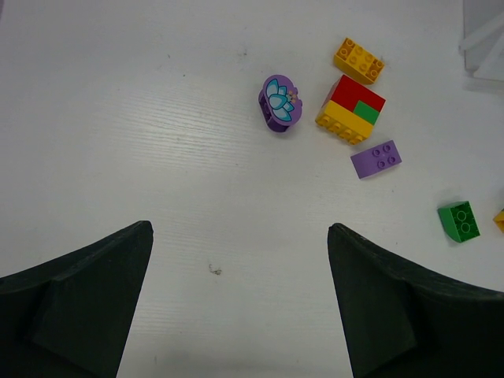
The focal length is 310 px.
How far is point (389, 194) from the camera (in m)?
0.401
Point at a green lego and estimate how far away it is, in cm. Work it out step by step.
Location: (457, 216)
Edges: (451, 203), (465, 240)
Size in pixels = √((465 − 451)² + (240 − 203)²) = 40 px
Physical size ≈ 5.1 cm
Depth = focal length × physical size ÷ size in pixels = 310 × 5.1 ÷ 40 = 39.5 cm
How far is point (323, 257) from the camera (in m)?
0.380
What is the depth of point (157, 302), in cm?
34.7
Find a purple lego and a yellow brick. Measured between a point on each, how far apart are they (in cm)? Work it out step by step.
Purple lego: pixel (280, 104), depth ≈ 35.6 cm
Yellow brick: pixel (354, 61), depth ≈ 39.0 cm
Offset across the image ≈ 11.9 cm
Depth offset = 39.0 − 35.6 = 3.4 cm
Distance = √(offset across the image² + depth offset²) = √(11.9² + 3.4²) = 12.4 cm
